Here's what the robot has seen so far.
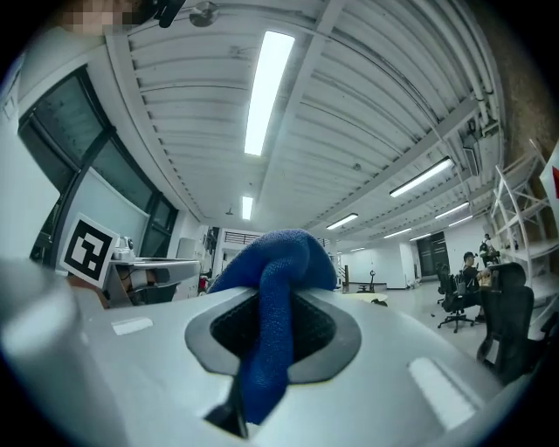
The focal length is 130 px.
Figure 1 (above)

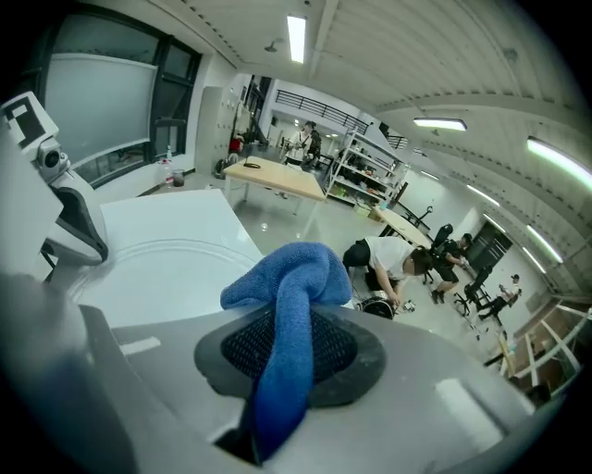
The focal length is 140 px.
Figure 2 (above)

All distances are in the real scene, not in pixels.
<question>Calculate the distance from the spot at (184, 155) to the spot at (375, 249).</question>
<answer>Roughly 12.3 ft</answer>
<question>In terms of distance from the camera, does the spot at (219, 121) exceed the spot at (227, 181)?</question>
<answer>Yes</answer>
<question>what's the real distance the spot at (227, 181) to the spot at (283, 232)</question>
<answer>Roughly 3.4 ft</answer>
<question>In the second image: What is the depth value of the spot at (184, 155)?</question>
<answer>Roughly 7.4 ft</answer>
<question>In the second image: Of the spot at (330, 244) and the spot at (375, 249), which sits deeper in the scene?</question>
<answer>The spot at (330, 244)</answer>
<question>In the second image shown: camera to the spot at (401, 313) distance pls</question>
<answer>Roughly 4.5 ft</answer>
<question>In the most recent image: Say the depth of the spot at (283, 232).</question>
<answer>Roughly 6.5 ft</answer>
